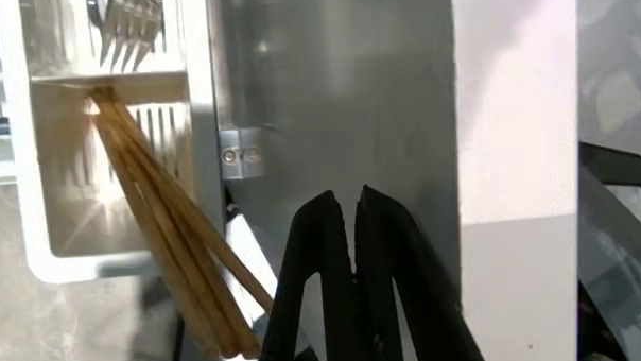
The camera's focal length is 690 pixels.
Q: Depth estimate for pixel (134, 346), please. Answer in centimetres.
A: 84.2 centimetres
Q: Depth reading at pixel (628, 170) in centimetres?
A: 68.8 centimetres
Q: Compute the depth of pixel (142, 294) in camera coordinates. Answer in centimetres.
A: 84.2 centimetres
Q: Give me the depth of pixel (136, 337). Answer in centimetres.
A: 84.2 centimetres
